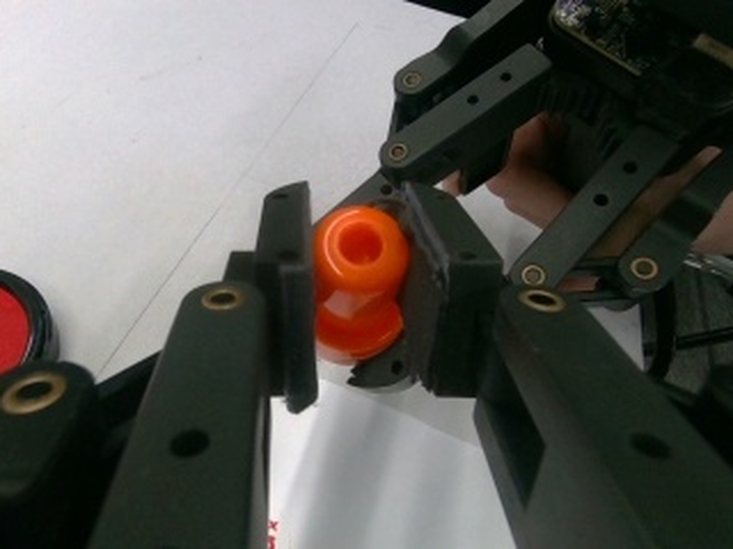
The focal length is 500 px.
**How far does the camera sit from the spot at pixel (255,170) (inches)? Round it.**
10

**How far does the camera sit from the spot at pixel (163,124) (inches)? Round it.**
10

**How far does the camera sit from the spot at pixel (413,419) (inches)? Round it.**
7

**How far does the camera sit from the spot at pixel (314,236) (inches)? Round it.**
4

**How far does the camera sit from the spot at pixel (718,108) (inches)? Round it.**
4

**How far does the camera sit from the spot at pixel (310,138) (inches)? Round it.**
11

